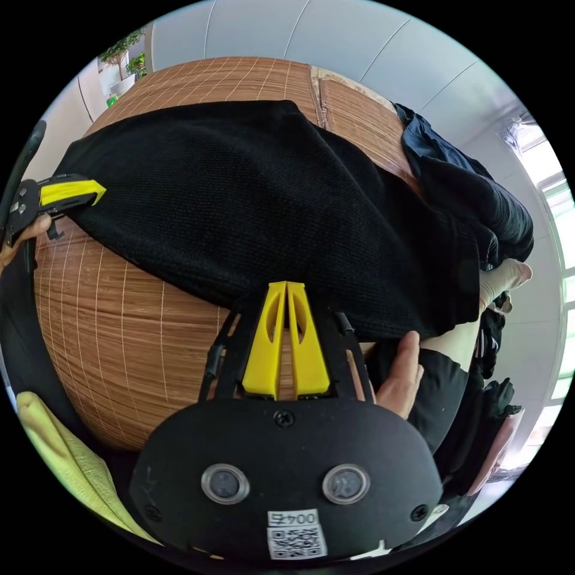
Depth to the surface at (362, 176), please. ~0.273 m
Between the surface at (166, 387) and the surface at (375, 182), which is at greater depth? The surface at (375, 182)
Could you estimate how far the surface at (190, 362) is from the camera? ~0.218 m
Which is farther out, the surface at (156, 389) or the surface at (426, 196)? The surface at (426, 196)
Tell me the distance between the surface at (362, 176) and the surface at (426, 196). ~0.298 m
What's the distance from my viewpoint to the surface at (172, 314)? ~0.215 m
